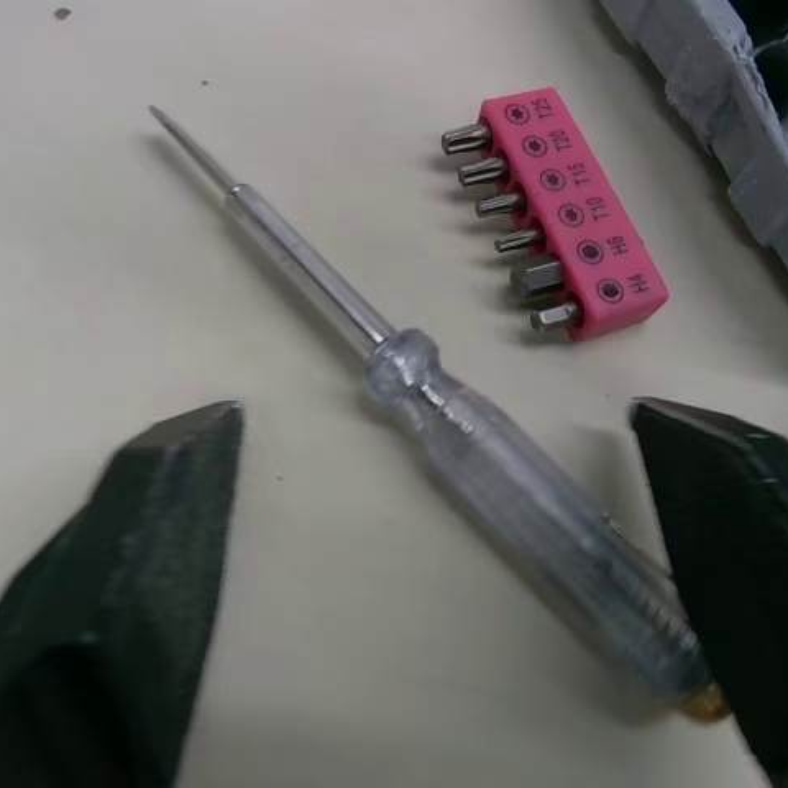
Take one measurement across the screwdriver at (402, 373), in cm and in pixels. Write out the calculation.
Actual size: about 13.4 cm
Edges: (152, 107), (711, 701)
Size in pixels = sqrt((711 - 152)^2 + (701 - 107)^2) = 816 px
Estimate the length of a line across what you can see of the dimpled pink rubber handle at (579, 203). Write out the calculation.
Actual size: about 1.5 cm
Edges: (533, 226), (611, 189)
Size in pixels = sqrt((611 - 533)^2 + (226 - 189)^2) = 86 px
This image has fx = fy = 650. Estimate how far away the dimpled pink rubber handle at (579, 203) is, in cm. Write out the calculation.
Distance = focal length * actual size / size in pixels = 650 * 1.5 / 86 = 11.3 cm
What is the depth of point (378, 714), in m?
0.09
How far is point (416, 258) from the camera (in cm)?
11.4
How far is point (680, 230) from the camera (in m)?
0.12
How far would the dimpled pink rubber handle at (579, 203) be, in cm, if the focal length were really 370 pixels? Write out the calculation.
Distance = focal length * actual size / size in pixels = 370 * 1.5 / 86 = 6.5 cm
